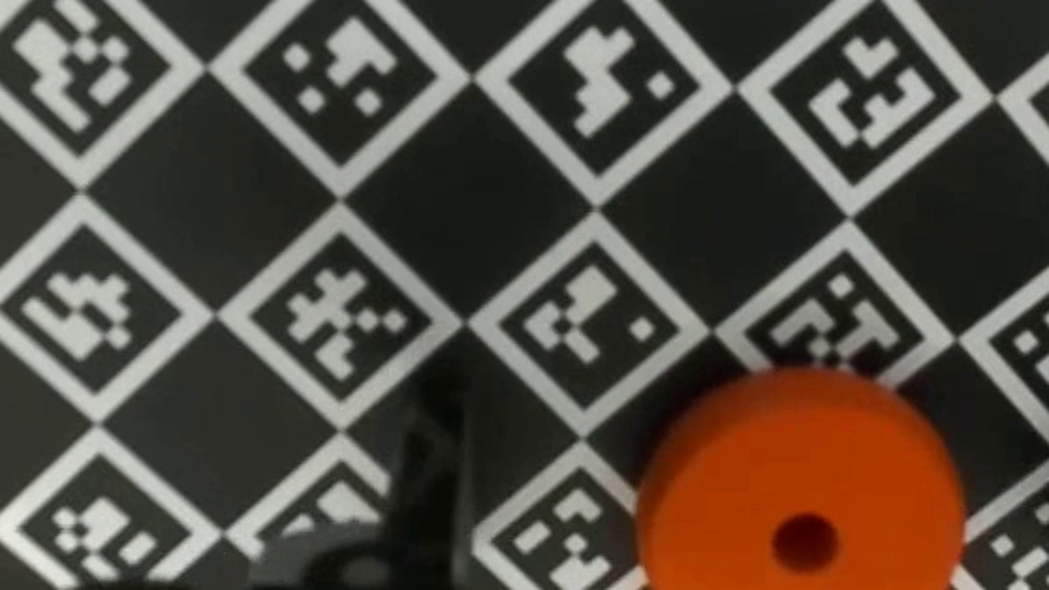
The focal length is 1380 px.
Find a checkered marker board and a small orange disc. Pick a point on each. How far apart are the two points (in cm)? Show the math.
Checkered marker board: pixel (337, 61), depth ≈ 14.6 cm
Small orange disc: pixel (777, 500), depth ≈ 15.1 cm
Gap across the image ≈ 6.7 cm
Depth gap = 15.1 - 14.6 = 0.5 cm
Straight-line distance = sqrt(gap across the image^2 + depth gap^2) = sqrt(6.7^2 + 0.5^2) = 6.7 cm
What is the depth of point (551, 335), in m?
0.157
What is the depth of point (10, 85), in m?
0.146
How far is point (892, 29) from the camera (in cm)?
14.6
